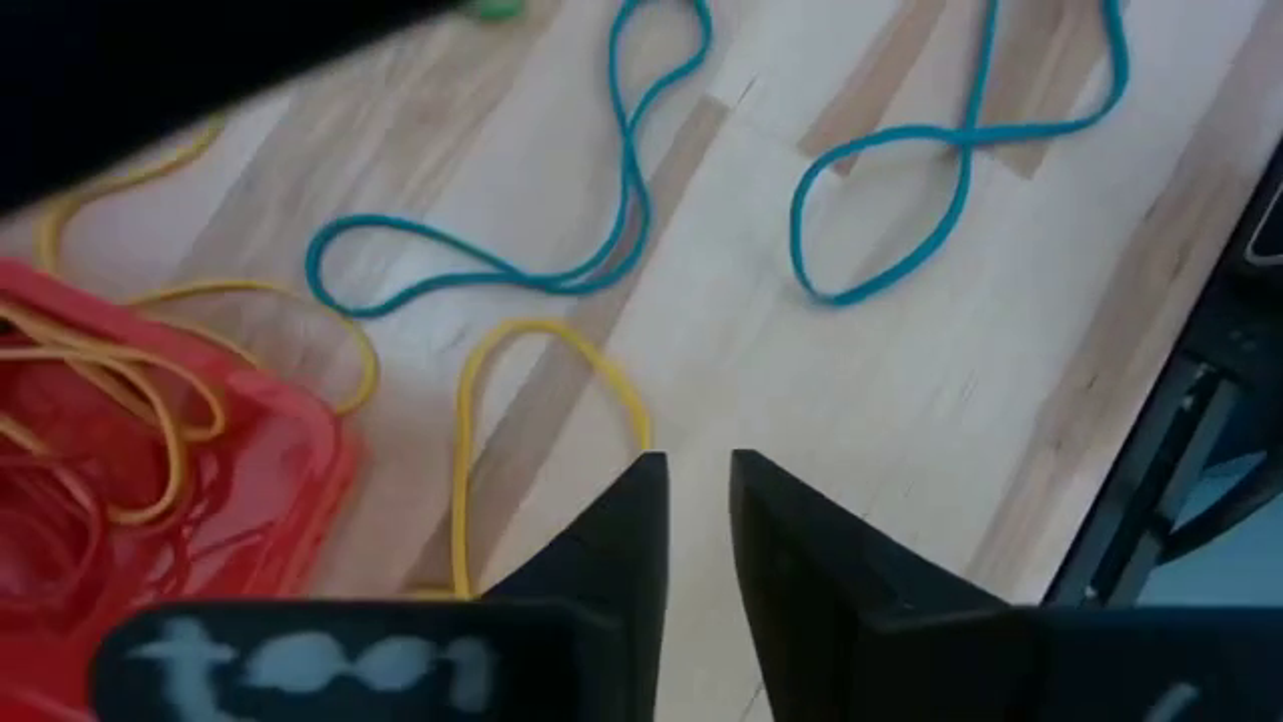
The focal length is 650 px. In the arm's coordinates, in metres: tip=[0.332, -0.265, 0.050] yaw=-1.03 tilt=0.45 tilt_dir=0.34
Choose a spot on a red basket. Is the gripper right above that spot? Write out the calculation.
Red basket: pixel (233, 544)
Where the gripper would land: (666, 464)
Gap right in the picture ≈ -0.104 m
Gap up in the picture ≈ -0.019 m
Picture right, in the arm's axes = (cos(yaw), sin(yaw)) = (cos(-1.03), sin(-1.03)) = (0.515, -0.857)
Picture up, in the arm's axes = (-sin(yaw), cos(yaw)) = (0.857, 0.515)
Move = gap right × picture right + gap up × picture up = -0.104 × (0.515, -0.857) + (-0.019) × (0.857, 0.515) = (-0.070, 0.079) m
Goal = tip + move = (0.332, -0.265) + (-0.070, 0.079) = (0.262, -0.186) m
Distance to move = √((-0.070)² + 0.079²) = 0.106 m
Lined up (within 0.02 m)? 0.106 ≥ 0.02, so no
